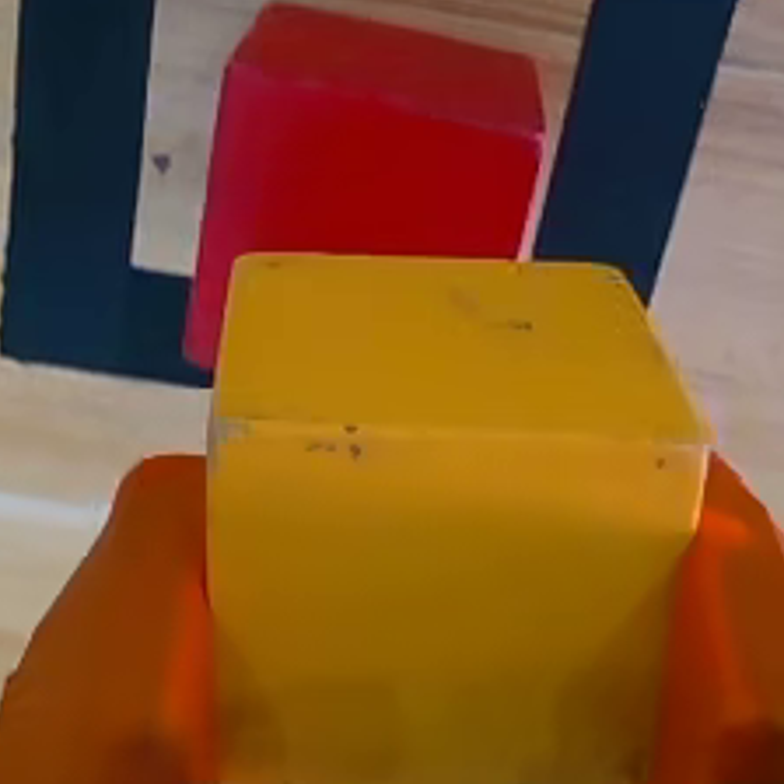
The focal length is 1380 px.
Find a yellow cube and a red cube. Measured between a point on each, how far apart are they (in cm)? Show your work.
Yellow cube: at (456, 442), depth ≈ 11.4 cm
Red cube: at (372, 134), depth ≈ 16.4 cm
Difference in the image plane ≈ 3.6 cm
Depth difference = 16.4 − 11.4 = 5.0 cm
Straight-line distance = √(difference in the image plane² + depth difference²) = √(3.6² + 5.0²) = 6.2 cm
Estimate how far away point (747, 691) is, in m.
0.105
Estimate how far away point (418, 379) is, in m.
0.121
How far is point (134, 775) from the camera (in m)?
0.100
